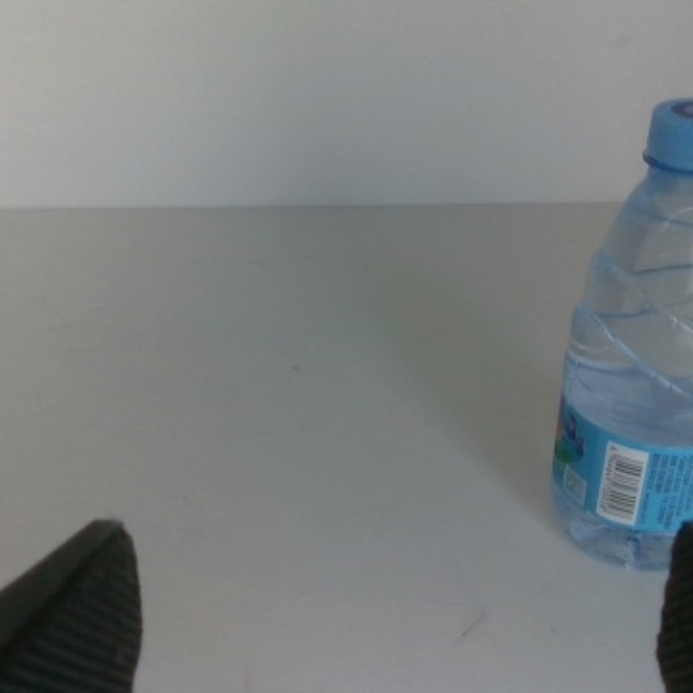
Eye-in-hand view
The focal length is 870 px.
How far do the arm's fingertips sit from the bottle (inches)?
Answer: roughly 7.1 inches
